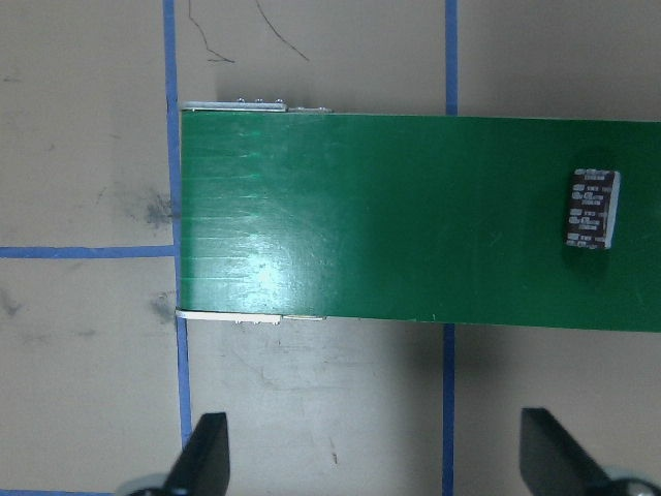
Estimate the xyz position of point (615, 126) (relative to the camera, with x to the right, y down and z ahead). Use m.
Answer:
(0.202, -0.087, 0.343)

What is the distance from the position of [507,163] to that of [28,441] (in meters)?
0.499

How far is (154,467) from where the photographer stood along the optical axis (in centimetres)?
45.1

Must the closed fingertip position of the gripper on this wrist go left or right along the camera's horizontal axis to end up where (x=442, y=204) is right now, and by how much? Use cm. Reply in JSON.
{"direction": "right", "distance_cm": 6.7}

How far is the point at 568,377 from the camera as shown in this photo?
0.422m

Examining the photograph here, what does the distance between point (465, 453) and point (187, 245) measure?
30.6 centimetres

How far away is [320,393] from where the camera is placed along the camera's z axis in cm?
43.6

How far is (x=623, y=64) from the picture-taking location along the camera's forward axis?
39.9cm

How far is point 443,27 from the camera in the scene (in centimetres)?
40.4

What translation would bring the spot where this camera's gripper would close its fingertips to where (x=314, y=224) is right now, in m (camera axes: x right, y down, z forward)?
(-0.027, -0.075, 0.197)

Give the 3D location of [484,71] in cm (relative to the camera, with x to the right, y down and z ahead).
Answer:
(12.7, -14.9, 40.5)

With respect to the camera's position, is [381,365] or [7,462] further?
[7,462]

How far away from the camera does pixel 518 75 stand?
40.4cm

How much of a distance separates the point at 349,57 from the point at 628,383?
0.376 meters

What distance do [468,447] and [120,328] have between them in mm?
337

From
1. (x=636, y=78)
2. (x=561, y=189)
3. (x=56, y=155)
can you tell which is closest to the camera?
(x=561, y=189)

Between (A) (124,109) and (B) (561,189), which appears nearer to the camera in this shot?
(B) (561,189)

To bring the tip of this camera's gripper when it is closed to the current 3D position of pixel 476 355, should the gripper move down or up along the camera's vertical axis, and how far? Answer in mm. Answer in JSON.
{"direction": "down", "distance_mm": 38}

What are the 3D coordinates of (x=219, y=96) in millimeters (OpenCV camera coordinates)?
(-101, -132, 419)

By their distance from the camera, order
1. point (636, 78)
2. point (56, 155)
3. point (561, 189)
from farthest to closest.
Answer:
1. point (56, 155)
2. point (636, 78)
3. point (561, 189)

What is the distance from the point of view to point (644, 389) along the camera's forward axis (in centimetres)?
42.0

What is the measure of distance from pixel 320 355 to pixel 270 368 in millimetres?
48

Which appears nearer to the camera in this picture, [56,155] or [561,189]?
[561,189]

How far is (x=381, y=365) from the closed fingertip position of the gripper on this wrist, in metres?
0.276

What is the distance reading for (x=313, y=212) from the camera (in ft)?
1.170

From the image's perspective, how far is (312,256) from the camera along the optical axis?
0.359m

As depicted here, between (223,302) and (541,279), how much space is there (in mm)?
238
